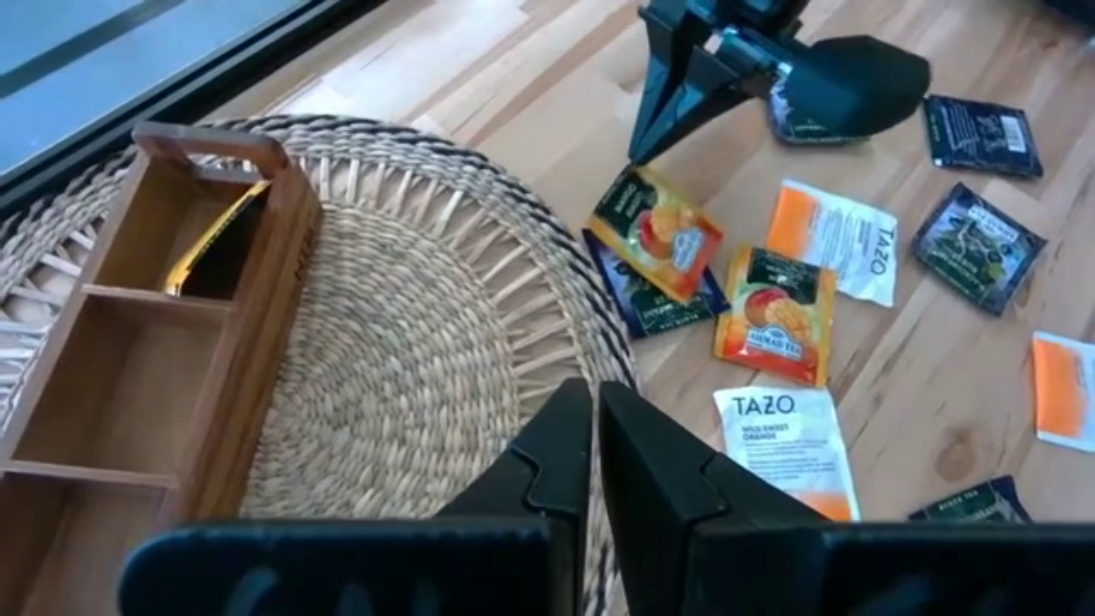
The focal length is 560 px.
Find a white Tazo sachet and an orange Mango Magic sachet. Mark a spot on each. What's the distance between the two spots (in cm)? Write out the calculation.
White Tazo sachet: pixel (830, 231), depth ~ 35.0 cm
Orange Mango Magic sachet: pixel (774, 331), depth ~ 31.7 cm
Difference across the image ~ 7.9 cm
Depth difference = 35.0 - 31.7 = 3.3 cm
Distance = sqrt(difference across the image**2 + depth difference**2) = sqrt(7.9**2 + 3.3**2) = 8.6 cm
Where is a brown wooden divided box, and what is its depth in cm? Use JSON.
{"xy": [130, 437], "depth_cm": 26.1}
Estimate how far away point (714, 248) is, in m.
0.338
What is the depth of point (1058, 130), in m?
0.404
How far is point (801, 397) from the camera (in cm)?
30.3
